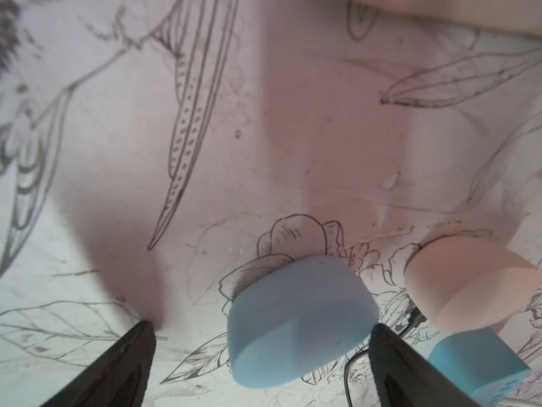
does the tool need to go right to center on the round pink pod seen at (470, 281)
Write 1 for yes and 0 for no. 1
